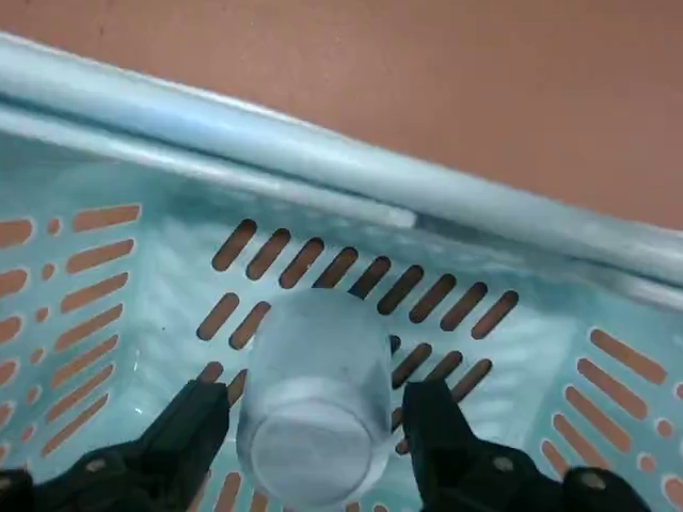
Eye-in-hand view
Say how far the surface at 37,313 is from the surface at 215,323. Measure in mm. Looks like 89 mm.
Depth reading at the surface at 483,52 in mm? Depth: 201 mm.
Is it more than 400 mm from the camera to the surface at 215,323? no
What is the distance between the surface at 458,395 and the surface at 379,164, measured point to point in mm? Straight line: 207 mm.
please estimate depth for the surface at 379,164
Measure in mm. About 63 mm.
